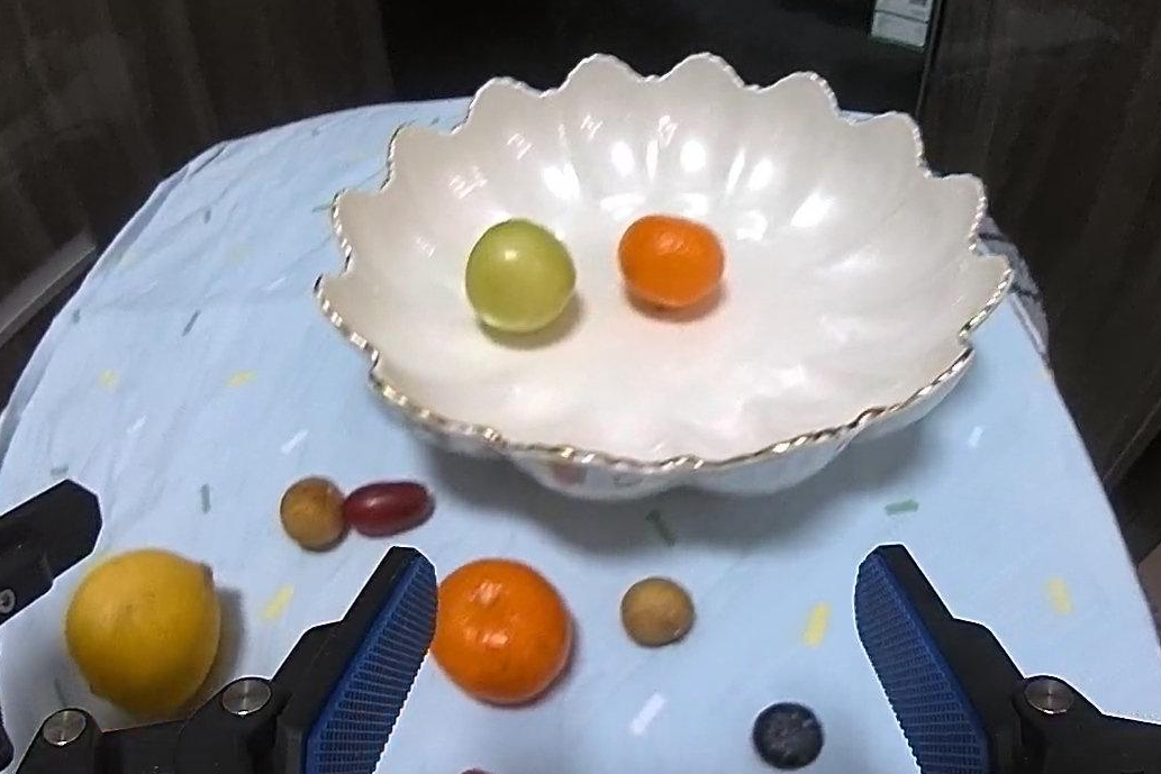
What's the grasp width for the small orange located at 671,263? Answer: 1.8 in, roughly.
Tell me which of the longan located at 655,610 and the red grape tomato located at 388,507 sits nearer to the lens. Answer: That's the longan.
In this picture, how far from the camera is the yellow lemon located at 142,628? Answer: Looks like 6.4 in.
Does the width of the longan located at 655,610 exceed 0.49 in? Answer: Yes.
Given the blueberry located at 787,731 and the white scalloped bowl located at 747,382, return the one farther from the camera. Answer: The white scalloped bowl, by depth.
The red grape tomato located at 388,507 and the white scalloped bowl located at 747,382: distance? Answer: Best guess: 5.9 in.
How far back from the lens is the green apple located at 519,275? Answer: That's 10.7 in.
